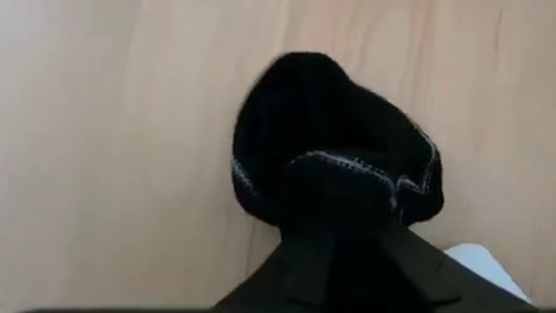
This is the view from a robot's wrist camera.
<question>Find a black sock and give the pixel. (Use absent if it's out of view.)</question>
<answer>(337, 172)</answer>
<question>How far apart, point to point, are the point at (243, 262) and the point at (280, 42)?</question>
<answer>About 6.7 cm apart.</answer>
